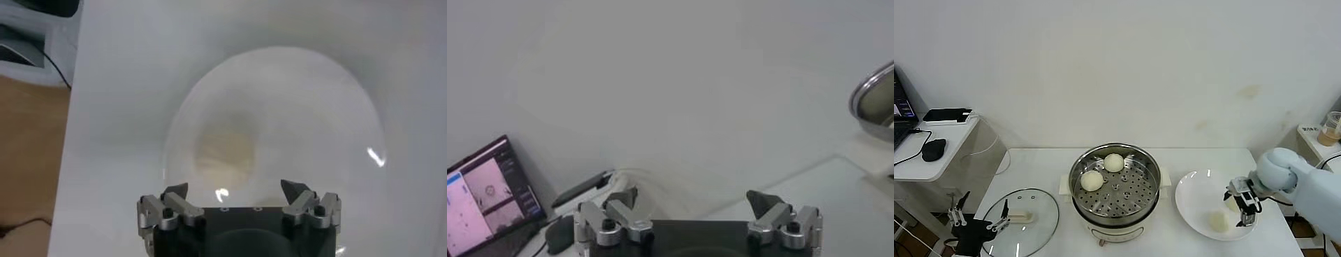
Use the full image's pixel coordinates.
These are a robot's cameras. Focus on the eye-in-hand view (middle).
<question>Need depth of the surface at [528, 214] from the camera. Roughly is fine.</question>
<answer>about 771 mm</answer>
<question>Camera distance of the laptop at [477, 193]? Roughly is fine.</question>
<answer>about 797 mm</answer>
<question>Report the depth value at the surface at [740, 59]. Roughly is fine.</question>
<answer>about 629 mm</answer>
